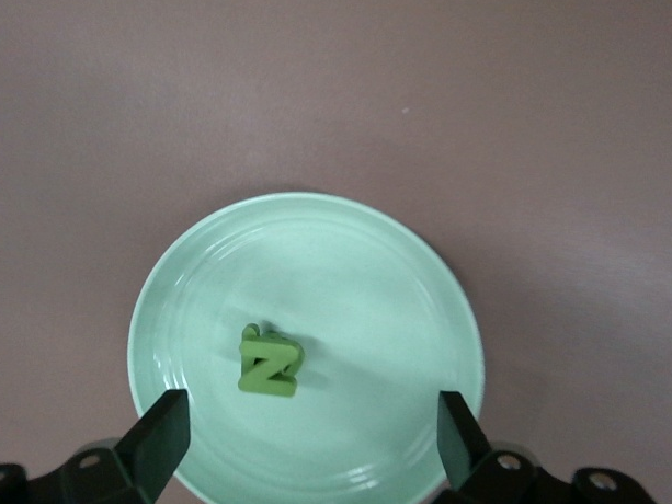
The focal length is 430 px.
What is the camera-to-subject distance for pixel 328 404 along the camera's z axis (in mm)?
261

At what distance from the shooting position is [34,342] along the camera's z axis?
277 mm

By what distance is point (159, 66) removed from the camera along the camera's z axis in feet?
0.821

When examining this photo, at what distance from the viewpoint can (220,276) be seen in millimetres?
256

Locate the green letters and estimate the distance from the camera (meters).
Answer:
[272, 363], 0.241 meters

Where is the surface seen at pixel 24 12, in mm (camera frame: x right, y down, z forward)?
(-185, -142, 254)

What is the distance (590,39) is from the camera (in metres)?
0.228

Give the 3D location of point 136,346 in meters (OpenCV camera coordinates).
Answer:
(-0.115, 0.055, 0.245)

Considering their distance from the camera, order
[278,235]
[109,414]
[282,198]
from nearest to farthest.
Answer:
[282,198] < [278,235] < [109,414]

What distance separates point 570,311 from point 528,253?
43 millimetres

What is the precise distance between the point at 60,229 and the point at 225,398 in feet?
0.487

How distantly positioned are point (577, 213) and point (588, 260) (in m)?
0.028

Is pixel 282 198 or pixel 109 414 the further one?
pixel 109 414

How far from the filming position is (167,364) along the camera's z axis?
0.259 m

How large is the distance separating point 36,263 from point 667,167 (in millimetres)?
381

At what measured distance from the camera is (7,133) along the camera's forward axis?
26.3 centimetres

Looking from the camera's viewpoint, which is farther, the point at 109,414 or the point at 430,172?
the point at 109,414

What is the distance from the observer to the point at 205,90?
0.819ft
